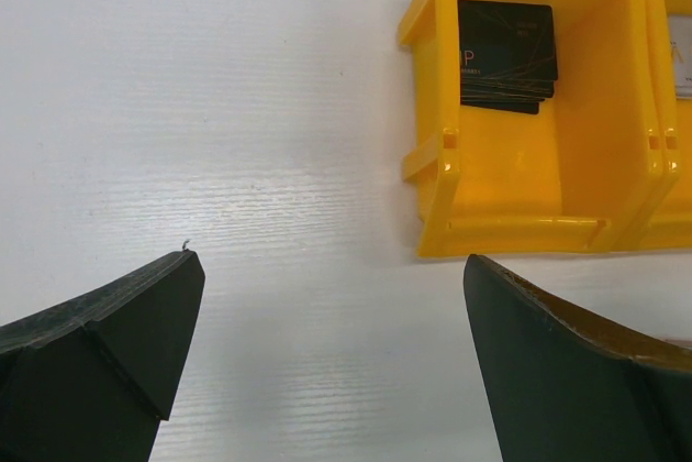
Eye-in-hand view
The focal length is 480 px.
Q1. Quick one: lateral offset from the jaws to the orange-yellow tray @ (445, 149)? Use a full sentence.
A1. Measured left/right from the fingertips, the orange-yellow tray @ (445, 149) sits 0.052 m to the right.

Q2. gripper has to go right for the top black card @ (508, 41)?
A2. Yes

